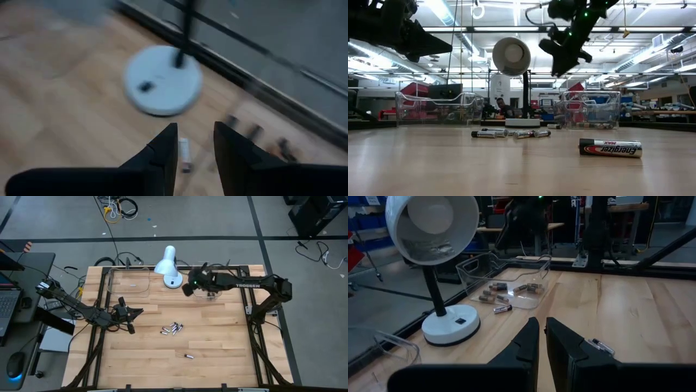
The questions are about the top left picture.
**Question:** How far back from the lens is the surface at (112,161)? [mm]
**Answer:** Around 256 millimeters.

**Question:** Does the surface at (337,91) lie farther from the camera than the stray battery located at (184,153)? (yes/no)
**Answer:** yes

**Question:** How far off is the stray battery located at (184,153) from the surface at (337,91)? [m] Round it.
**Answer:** Approximately 0.29 meters.

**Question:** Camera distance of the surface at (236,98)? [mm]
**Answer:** I'd estimate 309 millimeters.

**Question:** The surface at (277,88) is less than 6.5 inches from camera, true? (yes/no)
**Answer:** no

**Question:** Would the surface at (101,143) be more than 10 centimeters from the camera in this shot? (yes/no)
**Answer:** yes

